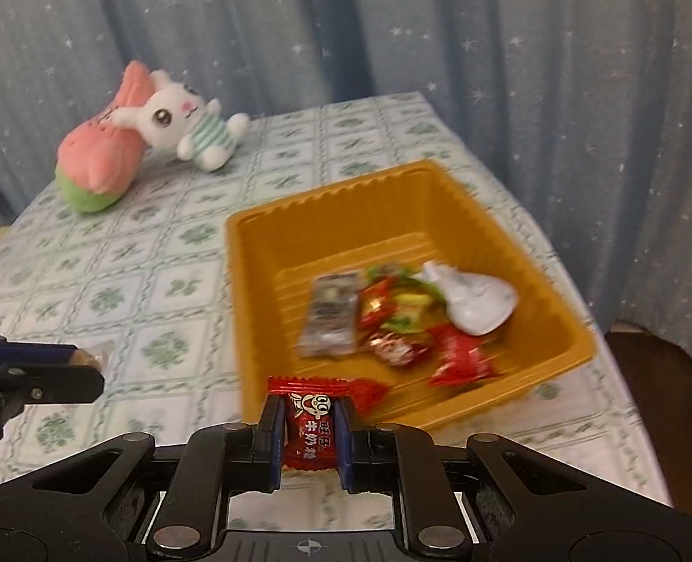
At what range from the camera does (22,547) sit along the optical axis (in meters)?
0.04

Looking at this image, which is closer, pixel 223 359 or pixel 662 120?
pixel 223 359

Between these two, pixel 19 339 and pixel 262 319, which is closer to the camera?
pixel 262 319

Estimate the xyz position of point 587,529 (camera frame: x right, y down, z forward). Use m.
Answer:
(0.038, 0.037, 0.054)

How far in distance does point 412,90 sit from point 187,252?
562 mm

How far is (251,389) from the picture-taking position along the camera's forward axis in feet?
0.86

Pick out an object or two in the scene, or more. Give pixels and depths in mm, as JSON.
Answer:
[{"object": "red wrapped candy", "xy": [310, 424], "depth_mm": 128}, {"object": "orange tray", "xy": [250, 268], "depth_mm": 383}, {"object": "pink-green plush", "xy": [99, 159], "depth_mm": 555}, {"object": "white bunny plush", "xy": [183, 120], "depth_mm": 601}]

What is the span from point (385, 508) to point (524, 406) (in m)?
0.12

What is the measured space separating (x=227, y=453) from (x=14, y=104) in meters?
1.35

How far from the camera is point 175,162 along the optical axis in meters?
0.72

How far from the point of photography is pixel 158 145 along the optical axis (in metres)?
0.60

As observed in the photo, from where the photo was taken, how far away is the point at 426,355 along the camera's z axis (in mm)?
332

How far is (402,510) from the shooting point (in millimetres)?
65

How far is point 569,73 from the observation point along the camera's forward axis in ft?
2.32

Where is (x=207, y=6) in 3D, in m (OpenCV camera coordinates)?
(-0.262, -0.553, 0.750)

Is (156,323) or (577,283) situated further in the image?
(577,283)

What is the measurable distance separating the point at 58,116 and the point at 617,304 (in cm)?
160.5

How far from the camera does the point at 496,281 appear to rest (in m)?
0.32
